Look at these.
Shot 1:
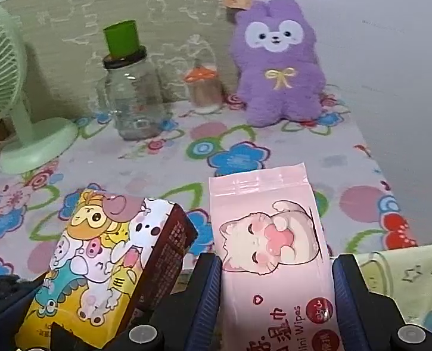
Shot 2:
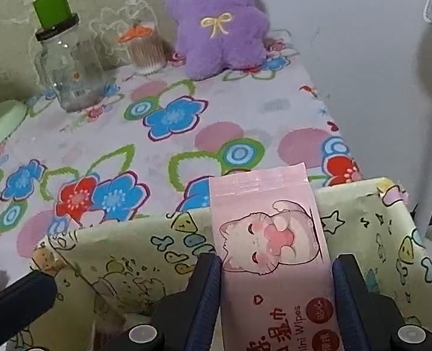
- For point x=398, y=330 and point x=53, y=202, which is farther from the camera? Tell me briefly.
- That's point x=53, y=202.
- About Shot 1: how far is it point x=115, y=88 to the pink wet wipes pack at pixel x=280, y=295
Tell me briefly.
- roughly 49.6 centimeters
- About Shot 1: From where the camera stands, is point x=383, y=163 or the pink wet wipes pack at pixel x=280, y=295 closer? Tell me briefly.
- Going with the pink wet wipes pack at pixel x=280, y=295.
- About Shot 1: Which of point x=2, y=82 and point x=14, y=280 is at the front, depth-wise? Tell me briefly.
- Looks like point x=14, y=280.
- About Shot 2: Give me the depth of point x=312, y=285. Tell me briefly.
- Roughly 11.1 centimeters from the viewpoint.
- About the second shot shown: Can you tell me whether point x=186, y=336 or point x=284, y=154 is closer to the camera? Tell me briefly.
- Point x=186, y=336.
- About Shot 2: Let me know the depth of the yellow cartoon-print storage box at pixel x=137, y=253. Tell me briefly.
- Depth: 18.9 centimeters.
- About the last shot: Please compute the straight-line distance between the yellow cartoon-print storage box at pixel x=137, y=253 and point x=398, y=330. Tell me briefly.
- It comes to 14.4 centimeters.
